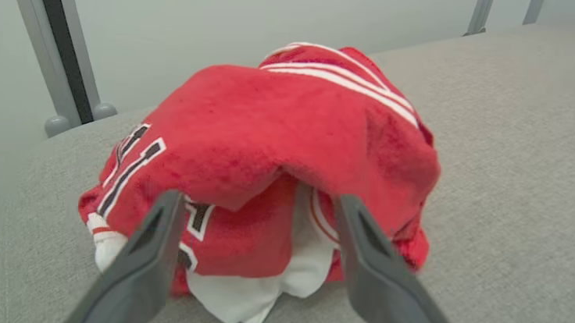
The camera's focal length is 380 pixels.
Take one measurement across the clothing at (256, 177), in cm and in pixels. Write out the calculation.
True span ≈ 12.5 cm
Opposite edges: (216, 65), (299, 297)
Span in the image = √((299 - 216)² + (297 - 65)²) = 246 px
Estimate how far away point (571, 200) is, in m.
0.29
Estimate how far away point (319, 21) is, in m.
0.83
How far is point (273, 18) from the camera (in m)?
0.77
